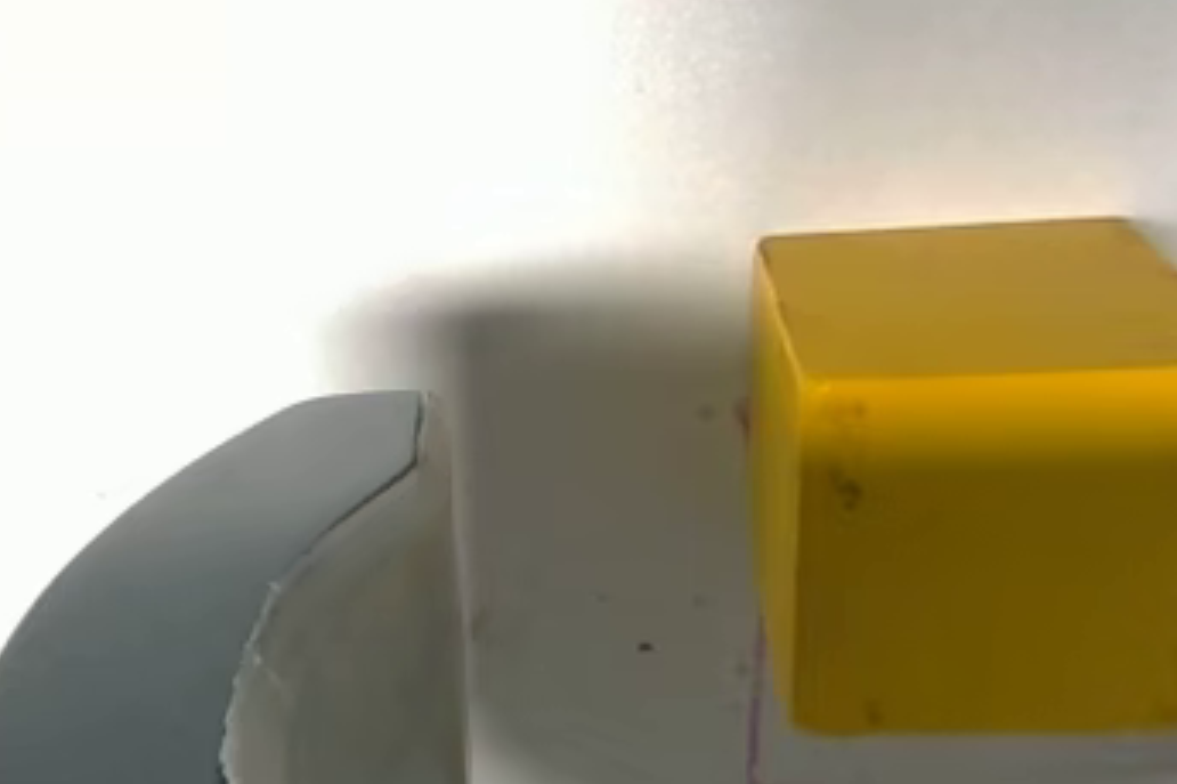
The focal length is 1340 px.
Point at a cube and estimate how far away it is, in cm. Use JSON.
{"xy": [1011, 481], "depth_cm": 12.0}
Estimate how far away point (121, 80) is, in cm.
15.0
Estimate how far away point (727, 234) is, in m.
0.152
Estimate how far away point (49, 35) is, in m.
0.148
